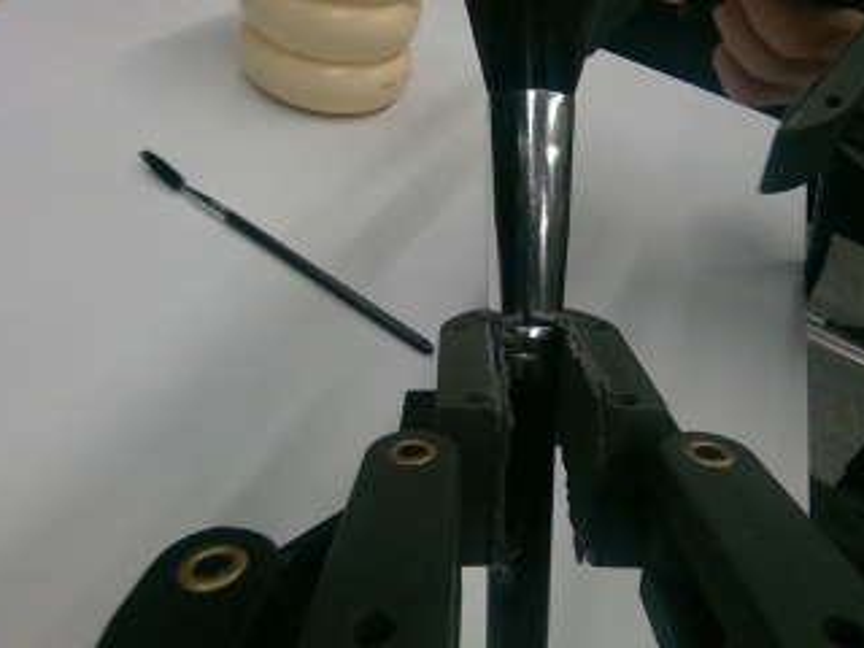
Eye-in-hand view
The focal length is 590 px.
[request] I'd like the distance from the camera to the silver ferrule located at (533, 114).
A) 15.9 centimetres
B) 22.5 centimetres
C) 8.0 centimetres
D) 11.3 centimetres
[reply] C)
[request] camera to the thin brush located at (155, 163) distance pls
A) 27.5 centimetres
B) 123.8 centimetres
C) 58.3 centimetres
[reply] A)
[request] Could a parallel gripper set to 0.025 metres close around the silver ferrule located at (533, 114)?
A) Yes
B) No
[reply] A)
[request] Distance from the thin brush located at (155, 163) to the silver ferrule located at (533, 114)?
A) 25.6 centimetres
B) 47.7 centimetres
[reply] A)
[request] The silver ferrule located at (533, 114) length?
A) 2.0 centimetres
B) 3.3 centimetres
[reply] B)
